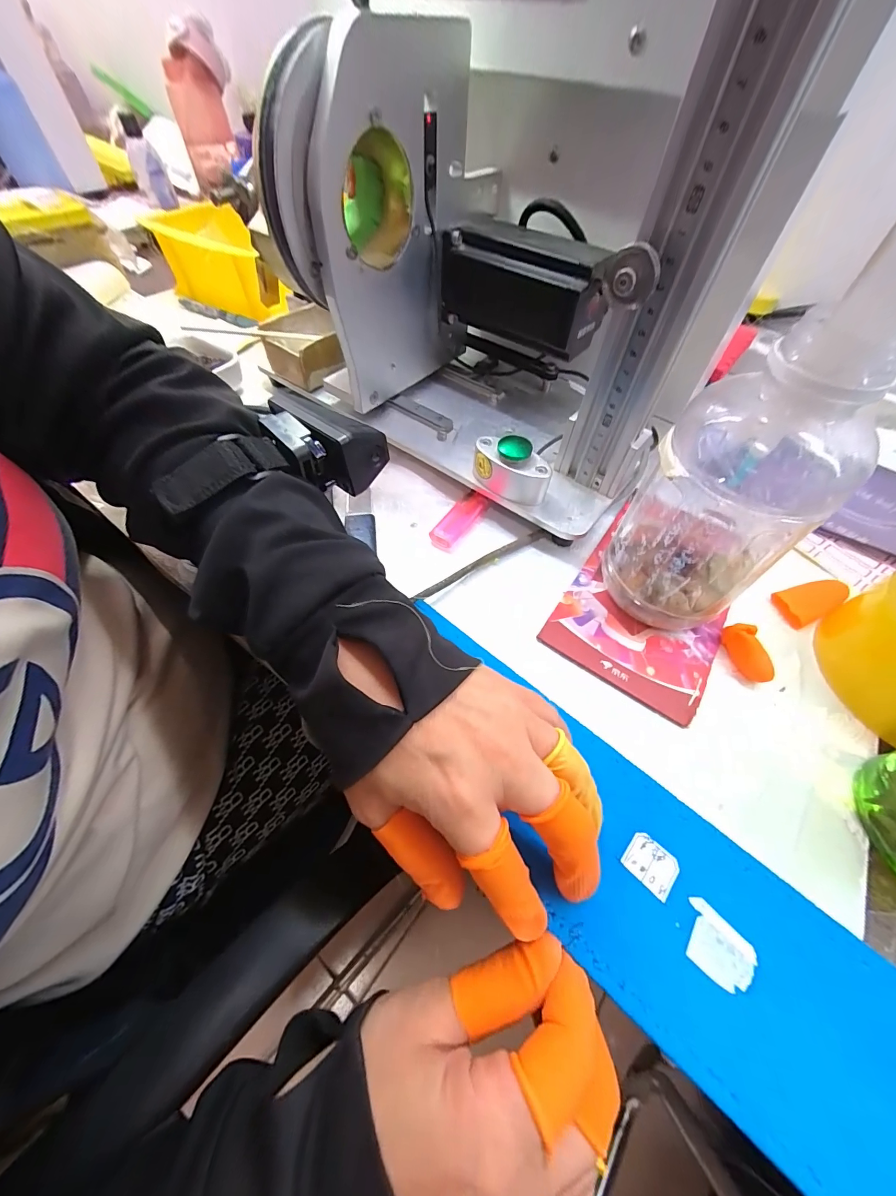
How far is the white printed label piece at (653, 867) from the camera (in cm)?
16.9
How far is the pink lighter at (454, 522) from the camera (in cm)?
29.0
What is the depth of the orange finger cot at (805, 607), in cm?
25.7
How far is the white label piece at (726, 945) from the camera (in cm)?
15.4
